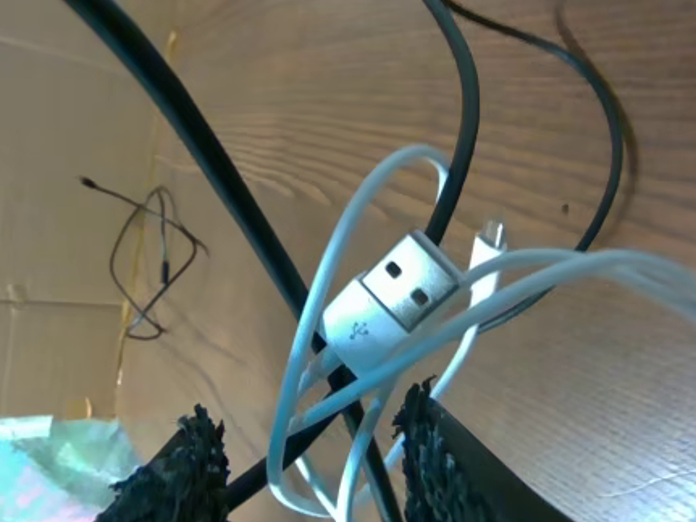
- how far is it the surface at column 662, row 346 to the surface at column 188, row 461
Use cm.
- 24.1 centimeters
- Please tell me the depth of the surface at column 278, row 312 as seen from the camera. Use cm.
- 50.1 centimeters
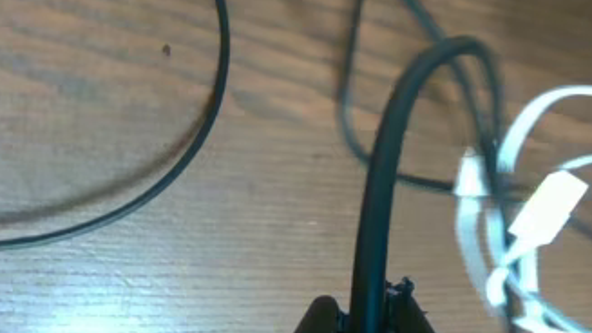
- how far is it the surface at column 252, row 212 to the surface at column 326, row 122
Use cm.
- 6.1 centimeters
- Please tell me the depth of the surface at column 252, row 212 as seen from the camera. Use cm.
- 30.9 centimeters
